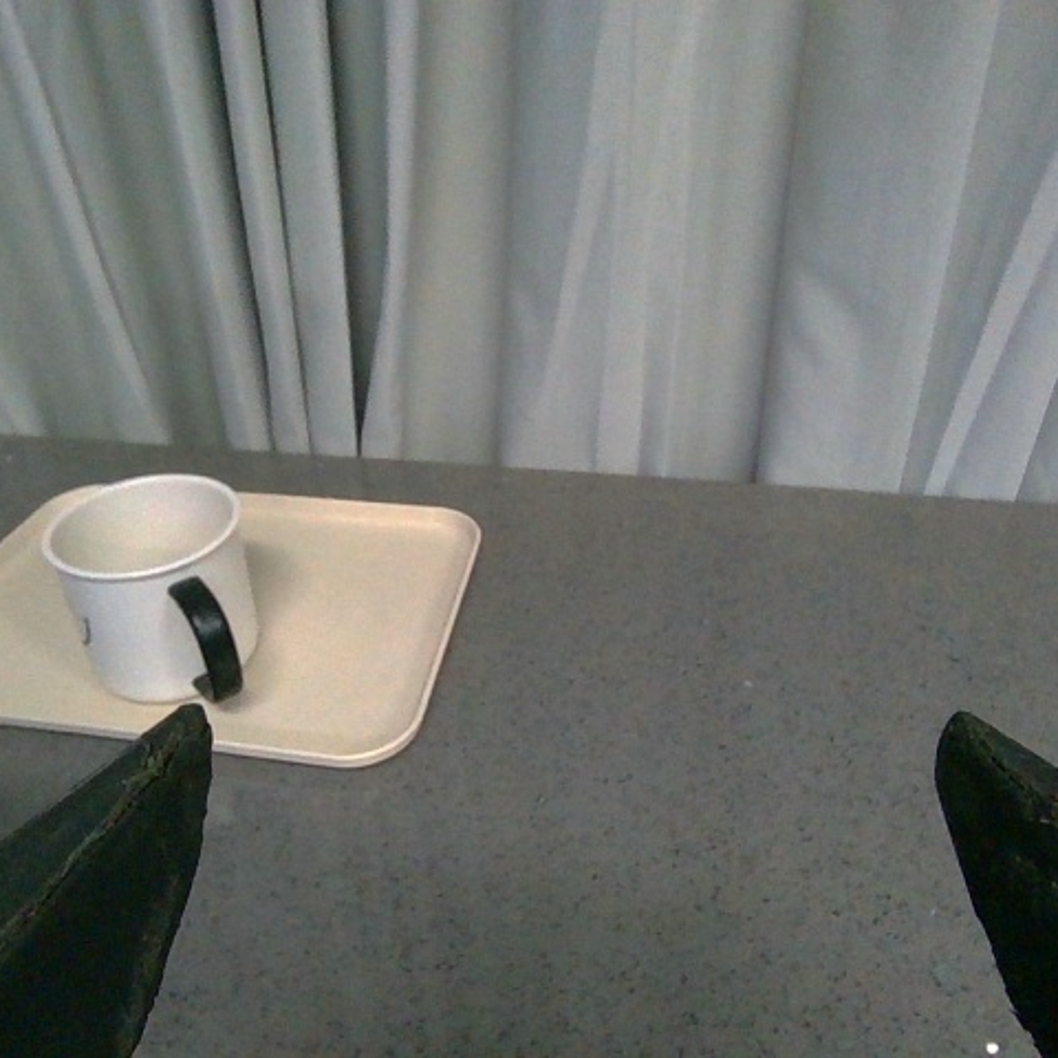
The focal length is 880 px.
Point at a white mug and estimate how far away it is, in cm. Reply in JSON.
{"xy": [166, 611], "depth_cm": 39.8}
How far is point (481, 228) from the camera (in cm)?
56.9
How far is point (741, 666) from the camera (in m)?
0.457
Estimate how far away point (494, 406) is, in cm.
64.0
